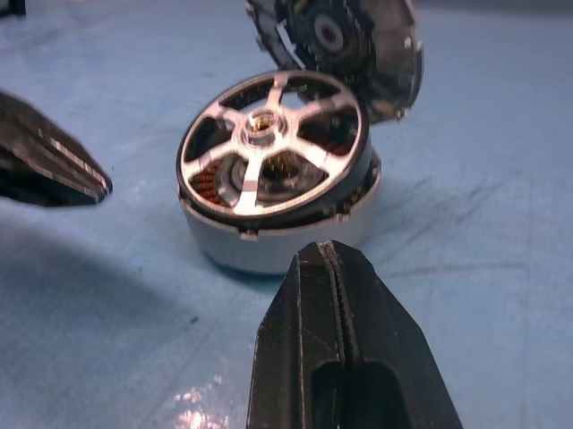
(1) How far back from the lens is point (229, 123)?
Solution: approx. 0.157 metres
(2) Would you say the lid near (353, 45) lies more than 0.08 metres from where the camera is? Reply YES or NO.
Solution: YES
(3) Point (548, 282) — depth?
Solution: approx. 0.139 metres
(4) the depth at point (154, 326)?
Solution: approx. 0.138 metres
(5) How far away does point (437, 252) sit from the point where this was shot?
Solution: approx. 0.155 metres
(6) how far between the lid near (353, 45) and point (235, 103)
Solution: approx. 0.057 metres
